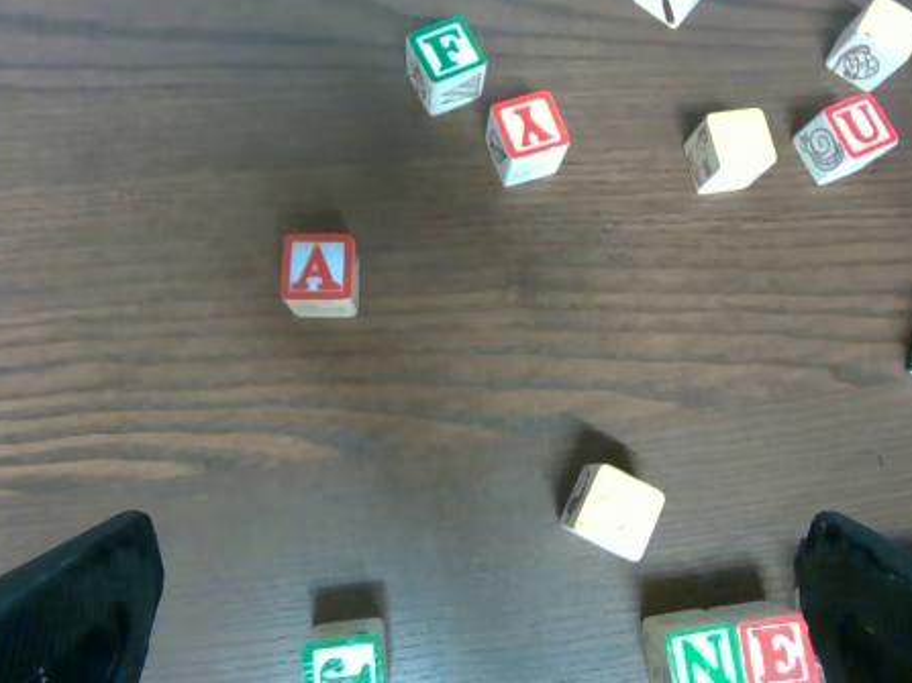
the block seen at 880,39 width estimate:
0.035 m
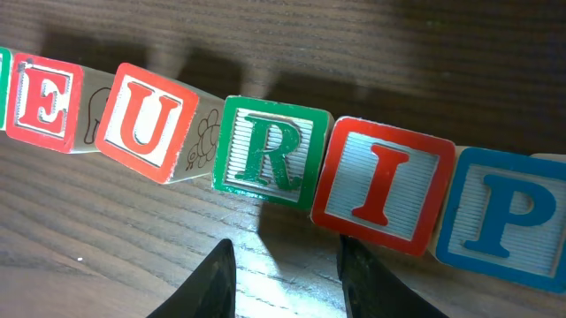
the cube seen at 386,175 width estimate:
0.030 m
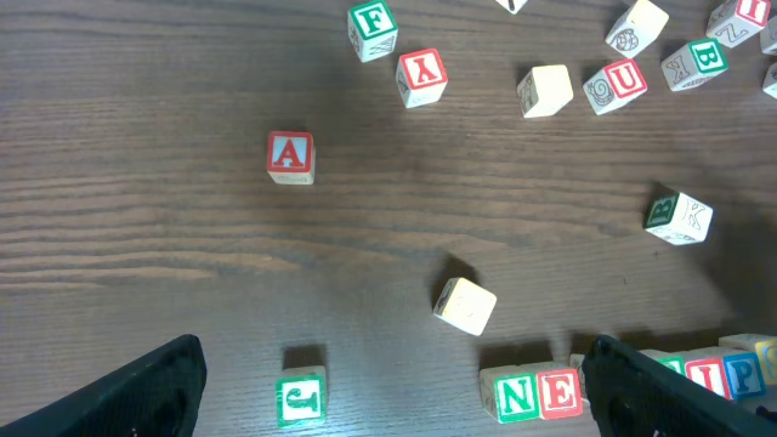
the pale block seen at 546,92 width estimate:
0.040 m
